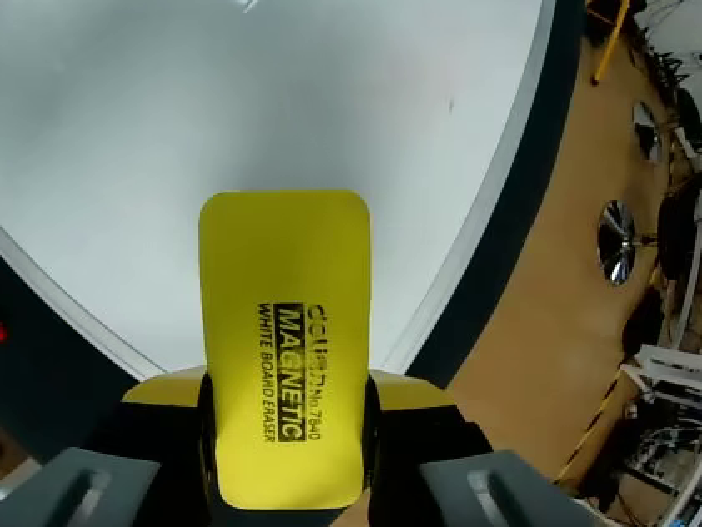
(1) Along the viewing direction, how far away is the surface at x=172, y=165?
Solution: about 196 mm
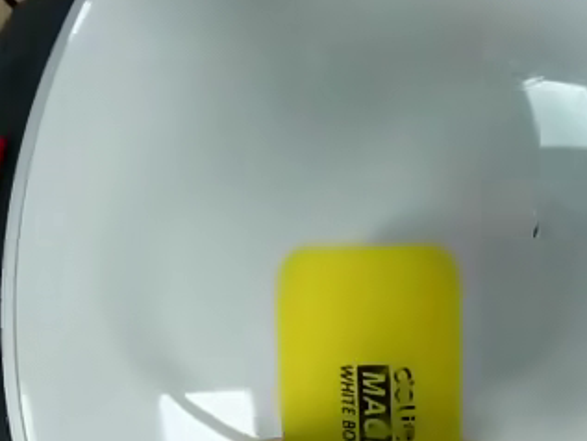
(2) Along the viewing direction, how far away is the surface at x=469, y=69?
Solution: about 207 mm
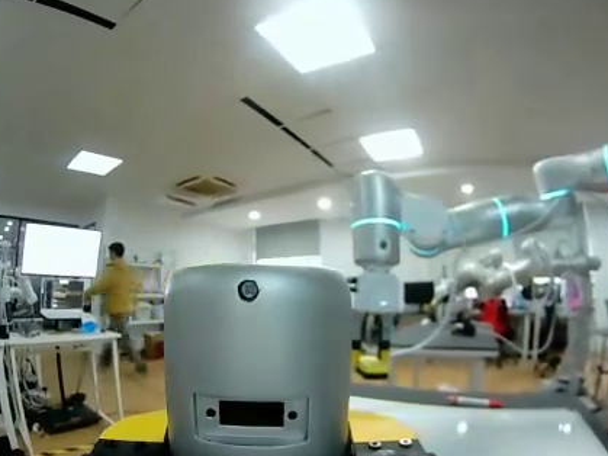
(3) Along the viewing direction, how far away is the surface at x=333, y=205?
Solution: about 5236 mm
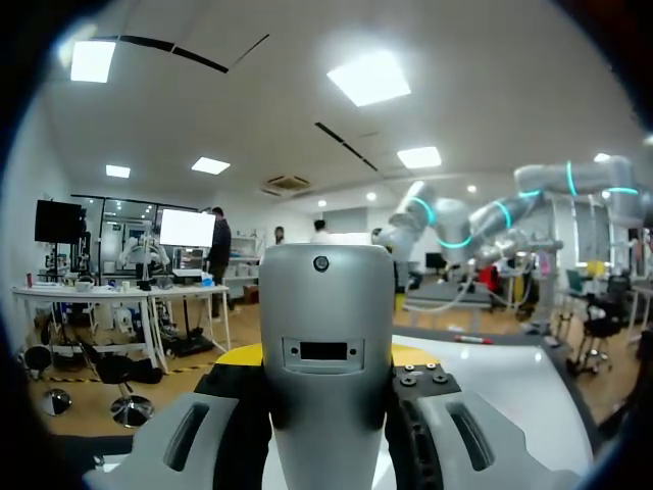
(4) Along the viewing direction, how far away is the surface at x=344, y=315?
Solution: about 68 mm
